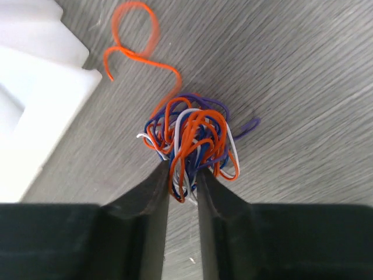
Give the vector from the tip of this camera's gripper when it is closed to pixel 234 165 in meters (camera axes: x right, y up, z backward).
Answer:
(0.036, -0.001, -0.015)

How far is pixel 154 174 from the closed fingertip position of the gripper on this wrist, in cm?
3.5

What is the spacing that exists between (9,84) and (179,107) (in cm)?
16.0

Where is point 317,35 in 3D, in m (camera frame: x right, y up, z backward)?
(0.065, 0.053, -0.114)

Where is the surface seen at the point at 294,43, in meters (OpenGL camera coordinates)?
(0.056, 0.050, -0.119)

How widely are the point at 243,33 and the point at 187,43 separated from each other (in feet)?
0.110

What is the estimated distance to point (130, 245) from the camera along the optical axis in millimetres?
46

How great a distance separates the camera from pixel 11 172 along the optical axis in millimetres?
189

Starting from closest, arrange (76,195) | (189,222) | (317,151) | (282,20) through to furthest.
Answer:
(282,20)
(317,151)
(189,222)
(76,195)

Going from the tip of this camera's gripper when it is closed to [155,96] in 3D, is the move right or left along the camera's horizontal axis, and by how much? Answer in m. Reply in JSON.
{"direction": "left", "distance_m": 0.020}

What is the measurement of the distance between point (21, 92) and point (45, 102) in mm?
86

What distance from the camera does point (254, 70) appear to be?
131 millimetres

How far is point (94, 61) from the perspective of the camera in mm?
164

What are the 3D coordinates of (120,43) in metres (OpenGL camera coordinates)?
(-0.045, 0.064, -0.151)

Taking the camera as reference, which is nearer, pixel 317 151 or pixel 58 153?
pixel 317 151

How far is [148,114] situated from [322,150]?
11.8 cm

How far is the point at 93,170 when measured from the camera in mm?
219

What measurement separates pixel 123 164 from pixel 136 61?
0.302 ft

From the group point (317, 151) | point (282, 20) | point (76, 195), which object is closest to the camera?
point (282, 20)

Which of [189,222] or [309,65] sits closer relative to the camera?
[309,65]

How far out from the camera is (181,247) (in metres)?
0.229

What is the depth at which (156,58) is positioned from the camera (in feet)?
0.484

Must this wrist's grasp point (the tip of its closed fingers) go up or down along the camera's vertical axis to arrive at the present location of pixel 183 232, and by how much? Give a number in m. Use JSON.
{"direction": "down", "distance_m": 0.070}

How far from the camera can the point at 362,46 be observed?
0.110 m

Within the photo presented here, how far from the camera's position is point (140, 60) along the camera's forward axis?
15.1cm

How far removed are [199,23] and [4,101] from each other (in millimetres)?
185

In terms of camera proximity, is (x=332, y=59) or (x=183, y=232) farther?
(x=183, y=232)
